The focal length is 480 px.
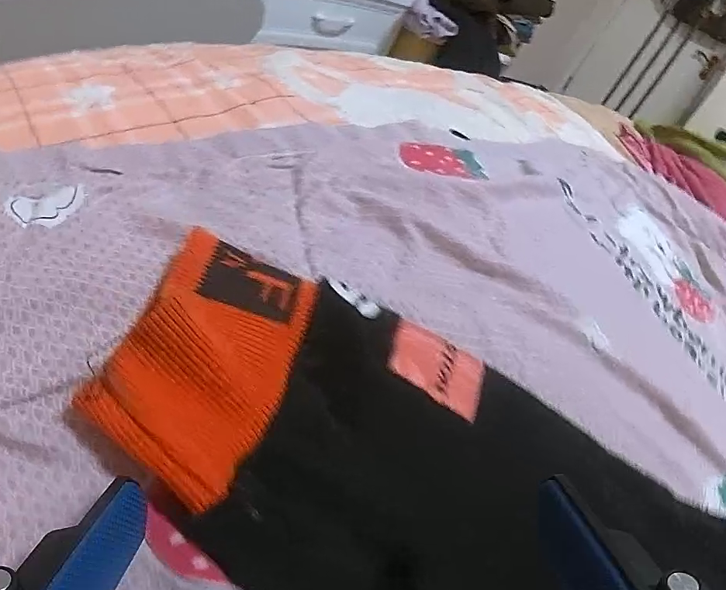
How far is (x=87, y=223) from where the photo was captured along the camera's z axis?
15.7cm

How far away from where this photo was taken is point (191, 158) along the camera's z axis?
225 mm

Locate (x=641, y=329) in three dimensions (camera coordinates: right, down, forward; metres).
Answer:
(0.195, 0.019, 0.293)

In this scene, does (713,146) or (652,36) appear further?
(652,36)

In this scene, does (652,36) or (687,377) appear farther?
(652,36)

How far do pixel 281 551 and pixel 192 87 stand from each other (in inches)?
11.06

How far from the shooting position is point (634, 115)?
255.3cm

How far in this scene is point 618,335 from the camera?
0.268m

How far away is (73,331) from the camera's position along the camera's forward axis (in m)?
0.129

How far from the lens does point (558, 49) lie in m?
2.675

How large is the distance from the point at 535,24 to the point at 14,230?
2.261 meters

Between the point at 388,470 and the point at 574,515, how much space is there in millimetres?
69

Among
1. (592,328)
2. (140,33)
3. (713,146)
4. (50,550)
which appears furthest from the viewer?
(713,146)

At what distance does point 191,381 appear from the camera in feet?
0.413

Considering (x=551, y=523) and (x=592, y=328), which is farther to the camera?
(x=592, y=328)

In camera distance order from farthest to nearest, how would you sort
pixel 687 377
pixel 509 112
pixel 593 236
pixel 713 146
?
pixel 713 146, pixel 509 112, pixel 593 236, pixel 687 377

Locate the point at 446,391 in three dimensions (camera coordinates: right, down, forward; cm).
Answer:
(3.2, 3.6, 17.5)

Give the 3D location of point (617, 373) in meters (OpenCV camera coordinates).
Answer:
(0.145, 0.040, 0.242)

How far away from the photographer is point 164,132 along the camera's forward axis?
23.7 centimetres

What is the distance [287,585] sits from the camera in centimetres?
11.0

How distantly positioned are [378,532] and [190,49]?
366 mm

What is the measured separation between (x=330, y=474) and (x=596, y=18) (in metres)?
3.471

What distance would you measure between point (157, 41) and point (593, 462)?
3.382 ft
